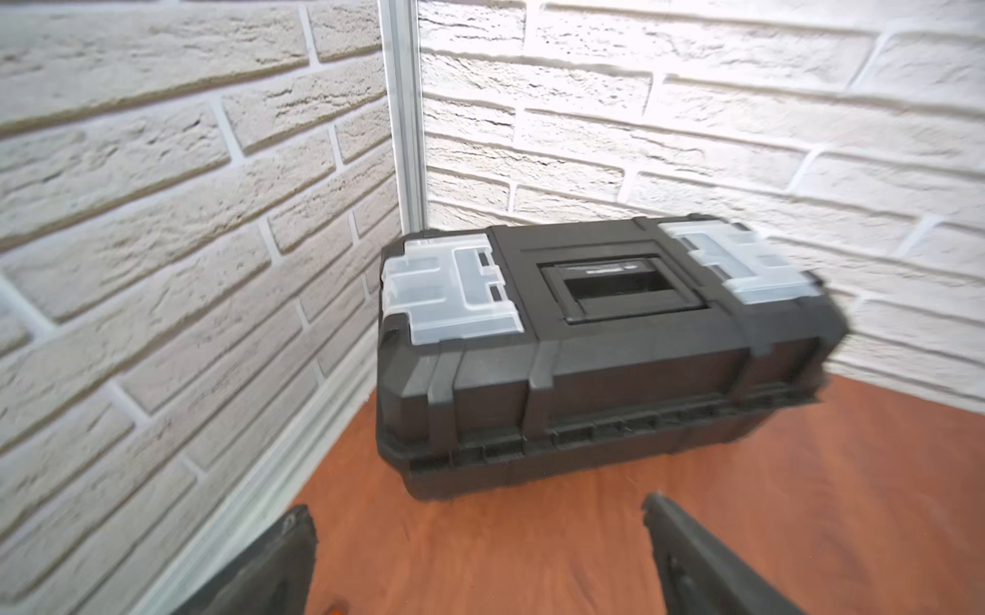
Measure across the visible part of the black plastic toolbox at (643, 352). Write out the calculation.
Real size ≈ 37.7 cm
Opposite edges: (377, 368), (843, 340)
Apparent size = √((843 − 377)² + (368 − 340)²) = 467 px
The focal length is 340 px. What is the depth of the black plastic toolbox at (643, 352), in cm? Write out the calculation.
Depth = focal length × real size ÷ apparent size = 340 × 37.7 ÷ 467 = 27.4 cm
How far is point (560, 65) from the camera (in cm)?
38.9
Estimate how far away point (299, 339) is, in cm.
38.7
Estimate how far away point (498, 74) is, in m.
0.41
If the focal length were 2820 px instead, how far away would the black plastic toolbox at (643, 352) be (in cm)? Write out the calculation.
Depth = focal length × real size ÷ apparent size = 2820 × 37.7 ÷ 467 = 227.7 cm
